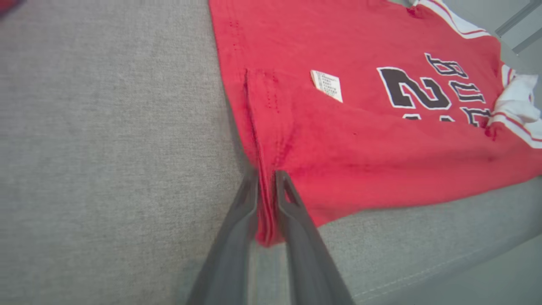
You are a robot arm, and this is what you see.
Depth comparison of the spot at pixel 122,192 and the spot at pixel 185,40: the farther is the spot at pixel 185,40.
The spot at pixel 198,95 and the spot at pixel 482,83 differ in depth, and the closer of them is the spot at pixel 198,95.
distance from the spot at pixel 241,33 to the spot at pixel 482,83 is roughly twenty-eight centimetres
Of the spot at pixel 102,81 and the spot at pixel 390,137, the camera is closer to the spot at pixel 102,81.
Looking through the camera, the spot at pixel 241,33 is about sixteen centimetres away.
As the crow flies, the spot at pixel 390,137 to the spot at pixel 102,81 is nineteen centimetres.
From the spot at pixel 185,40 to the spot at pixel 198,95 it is five centimetres.
